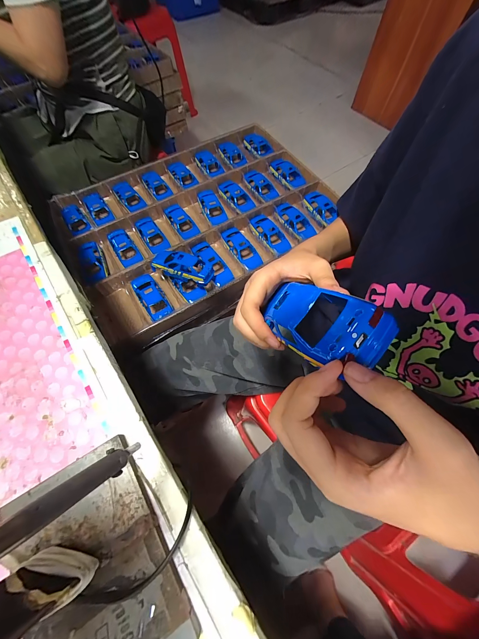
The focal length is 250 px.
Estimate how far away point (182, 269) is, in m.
0.498
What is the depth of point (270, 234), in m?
0.581
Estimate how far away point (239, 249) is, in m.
0.562
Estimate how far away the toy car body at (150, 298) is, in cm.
51.9
